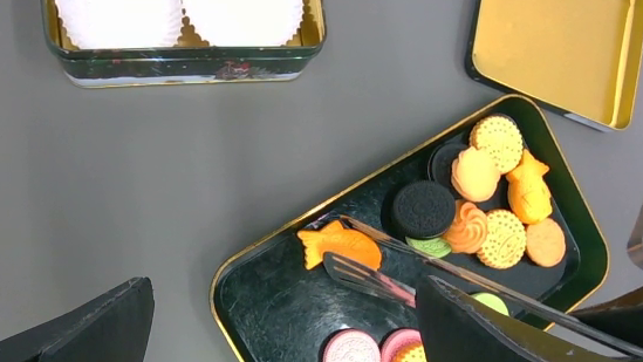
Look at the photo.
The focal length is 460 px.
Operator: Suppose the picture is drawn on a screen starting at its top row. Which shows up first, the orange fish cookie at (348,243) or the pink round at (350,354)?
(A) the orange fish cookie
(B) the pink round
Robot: (A)
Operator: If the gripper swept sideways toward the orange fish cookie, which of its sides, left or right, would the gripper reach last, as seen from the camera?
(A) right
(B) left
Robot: (A)
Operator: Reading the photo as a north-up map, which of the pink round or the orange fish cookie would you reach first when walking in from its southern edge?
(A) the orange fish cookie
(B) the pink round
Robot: (B)
